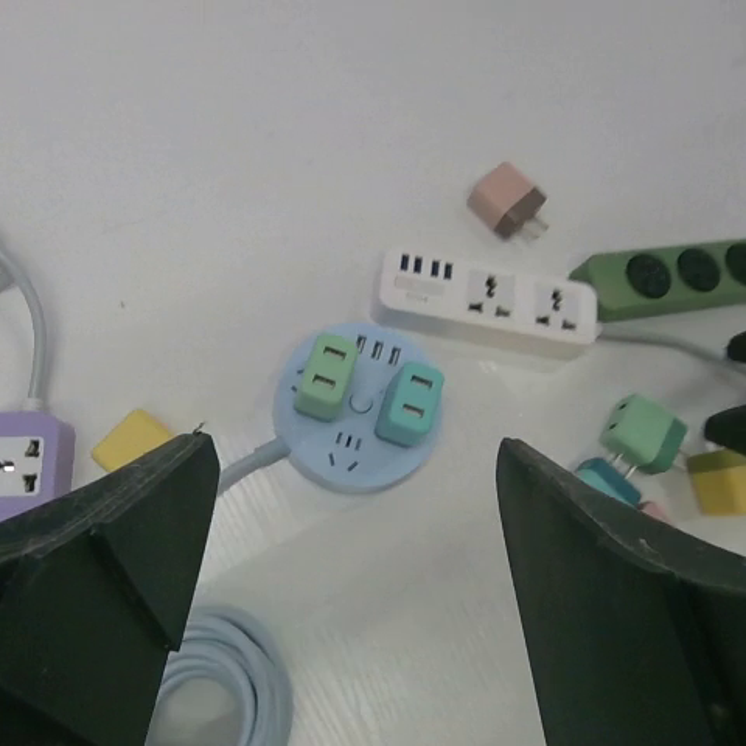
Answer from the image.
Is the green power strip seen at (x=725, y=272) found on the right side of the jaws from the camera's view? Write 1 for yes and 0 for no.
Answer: 1
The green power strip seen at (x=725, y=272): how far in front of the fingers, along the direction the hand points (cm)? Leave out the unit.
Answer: 27.9
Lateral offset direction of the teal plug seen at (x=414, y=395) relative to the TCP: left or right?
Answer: right
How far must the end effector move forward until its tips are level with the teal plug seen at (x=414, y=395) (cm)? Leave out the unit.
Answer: 12.8
